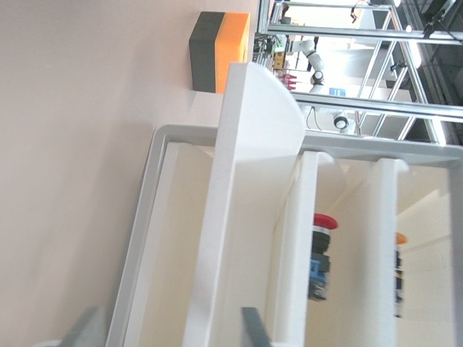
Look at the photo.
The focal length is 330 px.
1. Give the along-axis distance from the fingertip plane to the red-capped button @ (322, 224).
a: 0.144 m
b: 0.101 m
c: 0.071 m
a
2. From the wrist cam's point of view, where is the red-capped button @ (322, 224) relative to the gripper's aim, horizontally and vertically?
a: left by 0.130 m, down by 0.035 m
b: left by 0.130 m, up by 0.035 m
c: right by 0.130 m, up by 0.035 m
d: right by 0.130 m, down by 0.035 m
c
